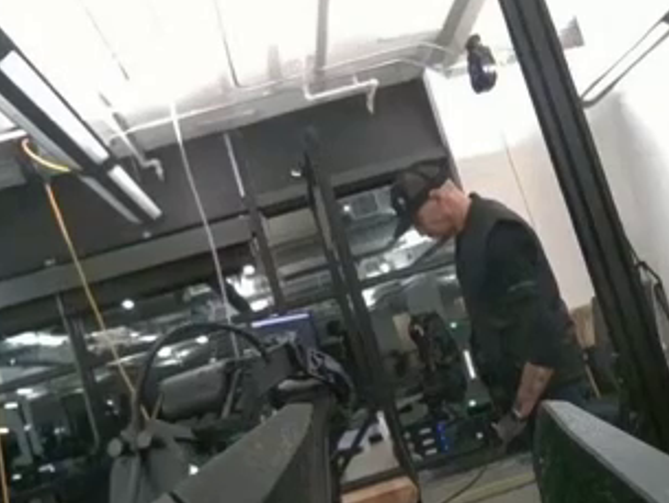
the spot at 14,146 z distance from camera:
14ft
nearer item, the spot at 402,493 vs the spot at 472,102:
the spot at 402,493
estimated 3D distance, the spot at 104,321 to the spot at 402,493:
11ft
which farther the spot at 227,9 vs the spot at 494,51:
the spot at 494,51
